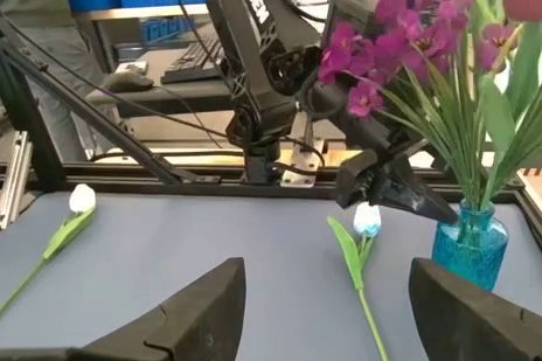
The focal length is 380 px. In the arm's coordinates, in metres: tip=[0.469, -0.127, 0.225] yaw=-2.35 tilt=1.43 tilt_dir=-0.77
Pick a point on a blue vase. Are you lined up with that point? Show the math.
Blue vase: pixel (470, 245)
Where the gripper would land if lowered vertically: below the image
Offset right in the image ≈ 0.143 m
Offset up in the image ≈ 0.196 m
Image right, in the arm's axes = (cos(yaw), sin(yaw)) = (cos(-2.35), sin(-2.35)) = (-0.703, -0.711)
Image up, in the arm's axes = (-sin(yaw), cos(yaw)) = (0.711, -0.703)
Move = offset right × image right + offset up × image up = 0.143 × (-0.703, -0.711) + 0.196 × (0.711, -0.703) = (0.039, -0.239) m
Goal = tip + move = (0.469, -0.127) + (0.039, -0.239) = (0.508, -0.366) m
Distance to move = √(0.039² + (-0.239)²) = 0.242 m
Lined up (within 0.02 m)? 0.242 ≥ 0.02, so no
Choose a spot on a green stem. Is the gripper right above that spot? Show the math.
Green stem: pixel (361, 292)
Where the gripper would land if lowered vertically: below the image
Offset right in the image ≈ 0.052 m
Offset up in the image ≈ 0.223 m
Image right, in the arm's axes = (cos(yaw), sin(yaw)) = (cos(-2.35), sin(-2.35)) = (-0.703, -0.711)
Image up, in the arm's axes = (-sin(yaw), cos(yaw)) = (0.711, -0.703)
Move = offset right × image right + offset up × image up = 0.052 × (-0.703, -0.711) + 0.223 × (0.711, -0.703) = (0.122, -0.194) m
Goal = tip + move = (0.469, -0.127) + (0.122, -0.194) = (0.591, -0.321) m
Distance to move = √(0.122² + (-0.194)²) = 0.229 m
Lined up (within 0.02 m)? 0.229 ≥ 0.02, so no
